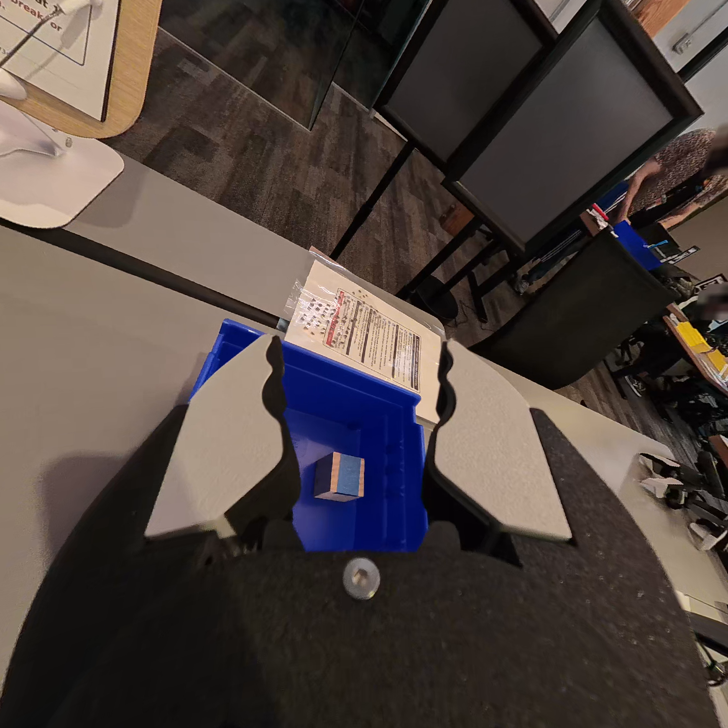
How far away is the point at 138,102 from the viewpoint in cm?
22.5

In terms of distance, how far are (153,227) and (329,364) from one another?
286 millimetres

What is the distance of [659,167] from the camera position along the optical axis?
6.973 feet

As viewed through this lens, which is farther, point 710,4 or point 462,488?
point 710,4

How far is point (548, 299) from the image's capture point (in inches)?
33.62

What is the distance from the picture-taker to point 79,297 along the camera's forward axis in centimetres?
29.2

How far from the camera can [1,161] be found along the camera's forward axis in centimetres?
30.5

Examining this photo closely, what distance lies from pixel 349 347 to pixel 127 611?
416 millimetres

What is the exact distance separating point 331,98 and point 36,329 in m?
3.535

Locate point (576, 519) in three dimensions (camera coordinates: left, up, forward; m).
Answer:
(-0.043, -0.031, 0.062)

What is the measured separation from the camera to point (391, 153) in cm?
301.5

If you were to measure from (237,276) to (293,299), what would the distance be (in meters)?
0.079

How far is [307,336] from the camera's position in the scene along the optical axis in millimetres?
420

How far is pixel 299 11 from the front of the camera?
3560 mm

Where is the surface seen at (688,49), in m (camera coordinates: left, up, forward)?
(-3.333, 3.230, 3.164)

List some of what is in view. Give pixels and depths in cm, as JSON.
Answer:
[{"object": "grey table", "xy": [74, 334], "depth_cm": 27.6}, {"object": "laminated sheet", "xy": [365, 342], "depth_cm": 48.3}, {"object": "white stand", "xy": [43, 187], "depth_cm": 31.6}]

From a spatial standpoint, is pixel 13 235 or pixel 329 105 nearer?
pixel 13 235

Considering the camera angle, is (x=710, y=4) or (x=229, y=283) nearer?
(x=229, y=283)
